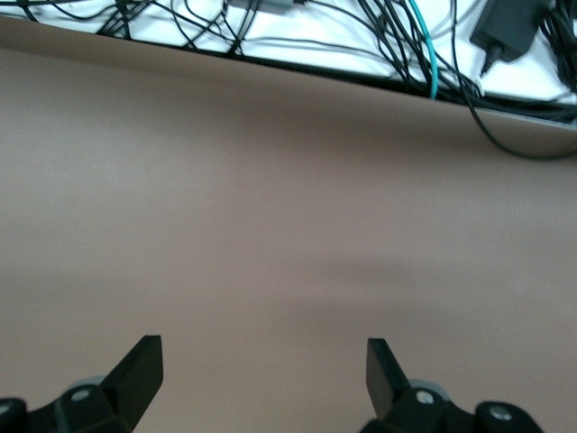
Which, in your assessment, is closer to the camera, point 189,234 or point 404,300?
point 189,234

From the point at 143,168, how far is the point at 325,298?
325mm

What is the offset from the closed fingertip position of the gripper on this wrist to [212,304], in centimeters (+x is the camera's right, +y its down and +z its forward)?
(-10.3, 6.6, 34.2)

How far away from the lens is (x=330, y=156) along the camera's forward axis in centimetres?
52.2

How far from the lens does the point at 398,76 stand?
0.528 m

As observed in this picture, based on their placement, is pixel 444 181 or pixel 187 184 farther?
pixel 444 181

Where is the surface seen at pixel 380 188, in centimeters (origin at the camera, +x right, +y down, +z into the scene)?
(13.6, -4.4, 53.3)

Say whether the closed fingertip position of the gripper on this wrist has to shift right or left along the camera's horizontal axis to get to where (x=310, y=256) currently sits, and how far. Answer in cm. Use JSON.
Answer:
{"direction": "right", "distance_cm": 4.0}

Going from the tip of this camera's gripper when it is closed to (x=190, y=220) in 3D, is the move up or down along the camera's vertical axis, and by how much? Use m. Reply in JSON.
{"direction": "up", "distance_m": 0.056}

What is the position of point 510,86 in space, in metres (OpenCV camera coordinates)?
(0.348, -0.209, 0.547)

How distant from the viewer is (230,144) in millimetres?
505

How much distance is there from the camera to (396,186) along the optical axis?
0.535 m

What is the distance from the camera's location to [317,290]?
0.524 m

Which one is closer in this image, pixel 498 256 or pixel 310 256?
pixel 310 256

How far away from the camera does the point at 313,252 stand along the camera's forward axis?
0.522 meters

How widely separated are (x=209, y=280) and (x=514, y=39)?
22.68 inches

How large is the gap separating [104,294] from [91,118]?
247mm

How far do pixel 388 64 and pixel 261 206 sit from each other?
289 millimetres

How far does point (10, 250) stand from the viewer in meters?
0.473

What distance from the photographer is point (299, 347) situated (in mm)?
523

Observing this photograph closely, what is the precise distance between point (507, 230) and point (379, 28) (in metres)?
0.376

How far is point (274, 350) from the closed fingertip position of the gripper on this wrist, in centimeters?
38.1

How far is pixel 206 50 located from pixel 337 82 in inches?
7.75

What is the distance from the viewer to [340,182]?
0.525 metres

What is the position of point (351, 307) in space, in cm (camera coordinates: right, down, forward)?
(9.2, 13.6, 53.1)
